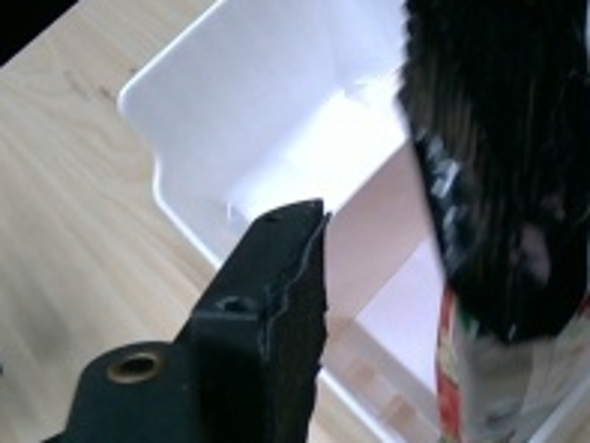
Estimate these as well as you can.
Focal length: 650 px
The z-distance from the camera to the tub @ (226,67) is 326 millimeters.
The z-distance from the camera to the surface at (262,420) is 75 millimeters.
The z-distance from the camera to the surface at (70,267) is 404 millimeters.
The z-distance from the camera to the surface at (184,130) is 333 millimeters.
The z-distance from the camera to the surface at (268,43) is 331 millimeters.
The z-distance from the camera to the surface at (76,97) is 484 millimeters.
